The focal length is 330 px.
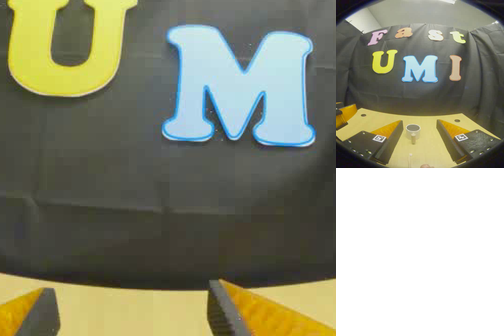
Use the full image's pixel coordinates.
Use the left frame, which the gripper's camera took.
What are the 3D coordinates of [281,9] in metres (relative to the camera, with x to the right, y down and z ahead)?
(0.314, -0.457, 0.730)

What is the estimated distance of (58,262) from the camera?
2.521 ft

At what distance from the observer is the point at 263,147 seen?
30.90 inches

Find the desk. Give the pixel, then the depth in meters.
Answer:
(172, 322), 0.584 meters

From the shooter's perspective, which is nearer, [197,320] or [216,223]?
[197,320]

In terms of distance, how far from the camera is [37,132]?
0.734m

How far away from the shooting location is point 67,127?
743 millimetres

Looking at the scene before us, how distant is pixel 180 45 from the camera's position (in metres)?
0.736

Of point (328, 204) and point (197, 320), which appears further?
point (328, 204)

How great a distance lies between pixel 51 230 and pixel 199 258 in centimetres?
38.0

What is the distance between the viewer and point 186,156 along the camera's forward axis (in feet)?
2.568

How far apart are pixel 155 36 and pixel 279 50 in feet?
1.026

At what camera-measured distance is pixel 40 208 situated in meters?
0.751

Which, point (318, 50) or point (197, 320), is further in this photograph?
point (318, 50)

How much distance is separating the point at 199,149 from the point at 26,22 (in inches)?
22.66

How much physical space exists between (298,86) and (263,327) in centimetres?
76.1

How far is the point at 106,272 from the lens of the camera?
2.578 feet

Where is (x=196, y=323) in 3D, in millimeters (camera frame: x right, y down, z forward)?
(66, 352, 586)
